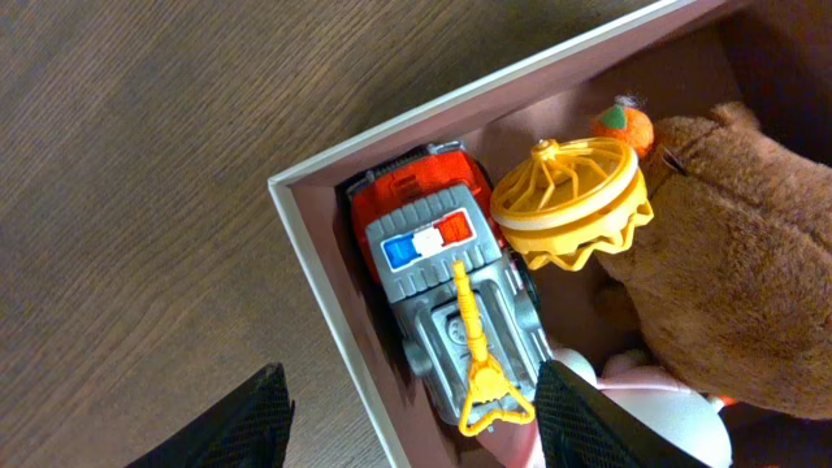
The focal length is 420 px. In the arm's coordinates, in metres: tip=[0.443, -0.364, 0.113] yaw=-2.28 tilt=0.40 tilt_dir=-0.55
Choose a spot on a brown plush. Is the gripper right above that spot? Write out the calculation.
Brown plush: at (723, 271)
Spot straight below the gripper: (424, 328)
Gap right in the image ≈ 0.094 m
Gap up in the image ≈ 0.021 m
Image right, in the arm's axes = (cos(yaw), sin(yaw)) = (cos(-2.28), sin(-2.28)) = (-0.651, -0.759)
Image up, in the arm's axes = (-sin(yaw), cos(yaw)) = (0.759, -0.651)
Move = gap right * image right + gap up * image up = 0.094 * (-0.651, -0.759) + 0.021 * (0.759, -0.651) = (-0.045, -0.085) m
New position = tip + move = (0.443, -0.364) + (-0.045, -0.085) = (0.398, -0.449) m
Length of the move = sqrt((-0.045)^2 + (-0.085)^2) = 0.096 m
Lined up (within 0.02 m)? 0.096 >= 0.02, so no
